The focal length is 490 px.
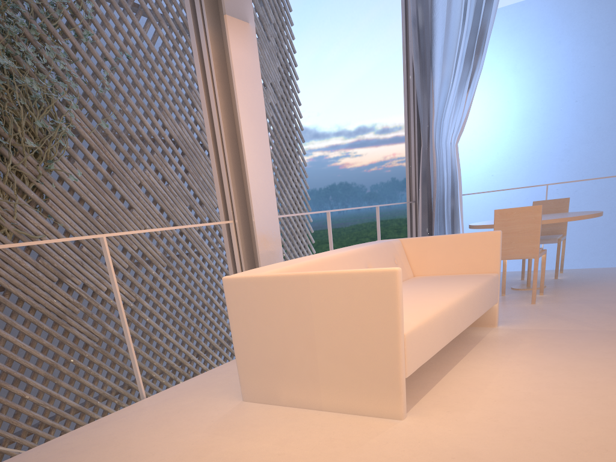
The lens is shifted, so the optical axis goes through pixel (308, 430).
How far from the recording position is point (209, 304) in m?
4.04

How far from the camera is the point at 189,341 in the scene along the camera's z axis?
387cm

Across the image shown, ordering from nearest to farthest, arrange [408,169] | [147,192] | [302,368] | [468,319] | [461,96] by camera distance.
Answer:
[302,368] < [468,319] < [461,96] < [408,169] < [147,192]

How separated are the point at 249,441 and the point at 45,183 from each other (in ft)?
7.99

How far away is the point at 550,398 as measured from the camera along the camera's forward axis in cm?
121

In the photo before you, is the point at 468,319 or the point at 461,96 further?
the point at 461,96

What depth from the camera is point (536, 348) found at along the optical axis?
160cm

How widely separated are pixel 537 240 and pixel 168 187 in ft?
8.55

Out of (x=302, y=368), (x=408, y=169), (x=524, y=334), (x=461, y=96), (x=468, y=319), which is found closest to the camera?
(x=302, y=368)

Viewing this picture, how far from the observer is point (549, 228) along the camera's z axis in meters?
2.88

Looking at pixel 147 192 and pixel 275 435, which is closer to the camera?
pixel 275 435

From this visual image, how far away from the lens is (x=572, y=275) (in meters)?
2.81

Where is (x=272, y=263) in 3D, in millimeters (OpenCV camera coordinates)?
(-136, -633, 1878)

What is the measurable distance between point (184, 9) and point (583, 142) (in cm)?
661

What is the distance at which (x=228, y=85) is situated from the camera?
66.3 inches

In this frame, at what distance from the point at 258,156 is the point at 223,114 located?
0.55ft

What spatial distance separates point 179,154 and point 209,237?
24.2 inches

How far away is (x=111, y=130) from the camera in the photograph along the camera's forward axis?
3135 mm

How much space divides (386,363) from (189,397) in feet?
2.17

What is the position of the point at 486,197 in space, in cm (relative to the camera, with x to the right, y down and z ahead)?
(308, -401, 851)

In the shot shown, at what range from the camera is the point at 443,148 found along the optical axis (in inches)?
120

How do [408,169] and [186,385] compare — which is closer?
[186,385]

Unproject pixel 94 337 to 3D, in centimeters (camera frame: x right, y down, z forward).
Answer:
(-132, -57, 306)
